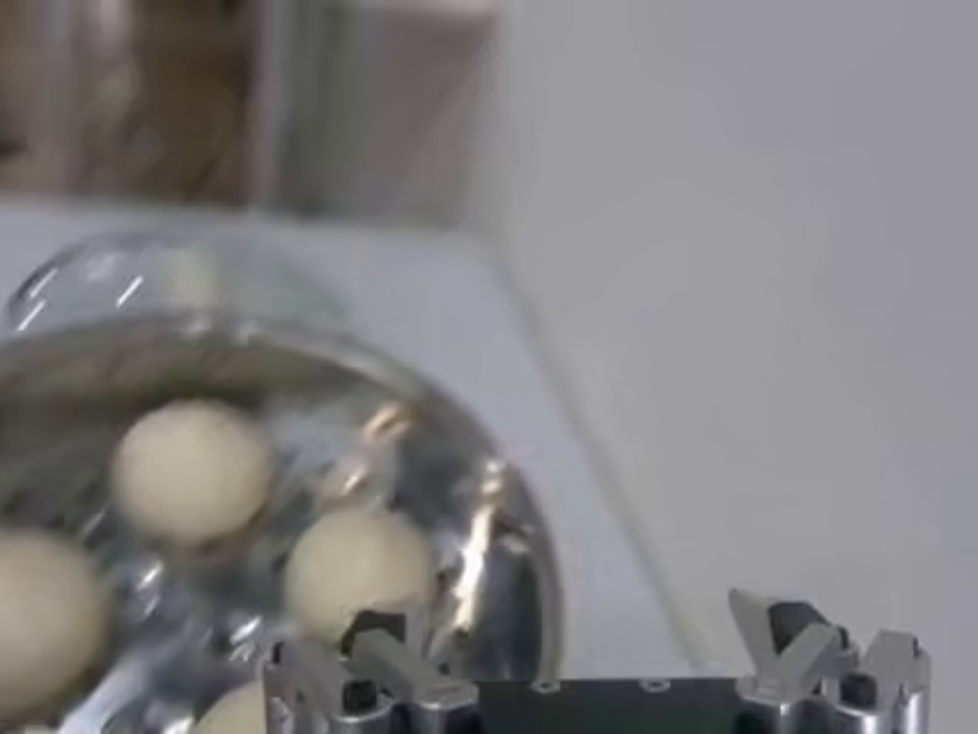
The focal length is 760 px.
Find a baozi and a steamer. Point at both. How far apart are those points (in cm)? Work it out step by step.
Baozi: pixel (193, 464), depth ≈ 37.0 cm
Steamer: pixel (499, 551), depth ≈ 38.3 cm
Gap across the image ≈ 15.6 cm
Depth gap = 38.3 - 37.0 = 1.3 cm
Straight-line distance = sqrt(gap across the image^2 + depth gap^2) = sqrt(15.6^2 + 1.3^2) = 15.7 cm
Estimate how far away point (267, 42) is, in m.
1.36
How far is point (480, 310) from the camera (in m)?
0.83
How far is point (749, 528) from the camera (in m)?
0.58
